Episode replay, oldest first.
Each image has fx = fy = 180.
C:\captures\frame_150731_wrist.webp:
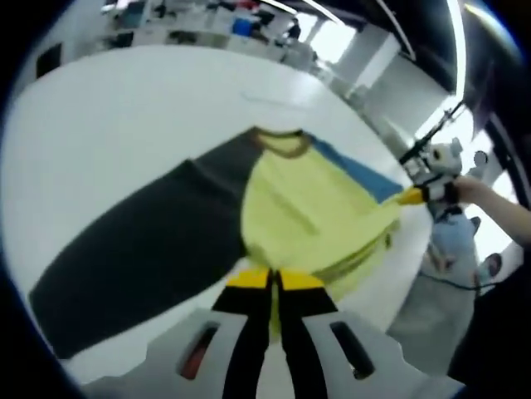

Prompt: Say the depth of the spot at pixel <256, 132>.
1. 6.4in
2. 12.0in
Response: 2

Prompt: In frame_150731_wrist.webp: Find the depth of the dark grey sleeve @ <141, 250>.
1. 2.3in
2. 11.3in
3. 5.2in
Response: 3

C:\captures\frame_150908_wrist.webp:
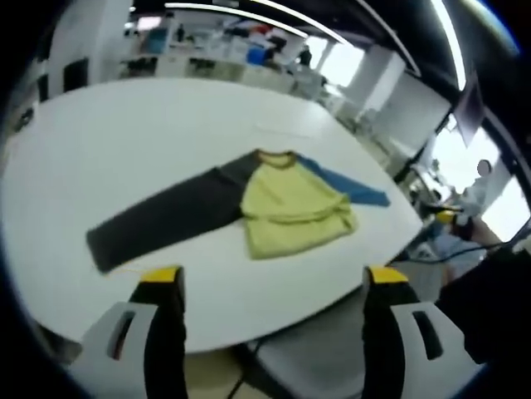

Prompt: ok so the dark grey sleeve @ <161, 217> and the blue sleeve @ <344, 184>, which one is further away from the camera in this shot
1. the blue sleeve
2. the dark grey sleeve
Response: 1

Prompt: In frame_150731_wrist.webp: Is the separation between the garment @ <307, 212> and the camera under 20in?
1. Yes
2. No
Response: 1

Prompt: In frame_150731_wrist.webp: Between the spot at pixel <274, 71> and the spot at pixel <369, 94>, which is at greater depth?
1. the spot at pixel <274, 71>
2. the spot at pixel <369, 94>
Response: 2

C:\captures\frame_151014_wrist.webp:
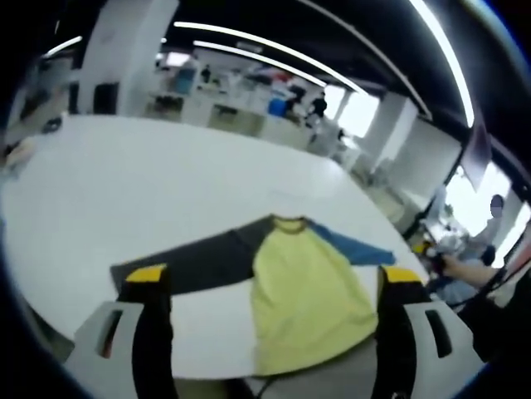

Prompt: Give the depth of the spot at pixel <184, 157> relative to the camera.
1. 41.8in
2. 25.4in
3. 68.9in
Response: 2

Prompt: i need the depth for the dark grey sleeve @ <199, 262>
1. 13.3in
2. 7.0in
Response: 1

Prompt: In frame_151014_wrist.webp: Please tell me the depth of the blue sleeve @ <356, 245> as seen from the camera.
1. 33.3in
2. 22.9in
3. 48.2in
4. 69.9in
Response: 2

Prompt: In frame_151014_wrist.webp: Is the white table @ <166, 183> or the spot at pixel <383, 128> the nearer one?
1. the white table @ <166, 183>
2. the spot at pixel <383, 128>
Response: 1

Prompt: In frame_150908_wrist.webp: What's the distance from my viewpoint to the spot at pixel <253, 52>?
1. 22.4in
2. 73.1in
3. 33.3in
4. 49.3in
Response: 2

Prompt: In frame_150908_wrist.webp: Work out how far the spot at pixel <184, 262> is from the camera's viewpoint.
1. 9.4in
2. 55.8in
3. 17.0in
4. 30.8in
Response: 1

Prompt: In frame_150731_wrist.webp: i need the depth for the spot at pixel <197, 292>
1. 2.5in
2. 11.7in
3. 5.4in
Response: 3

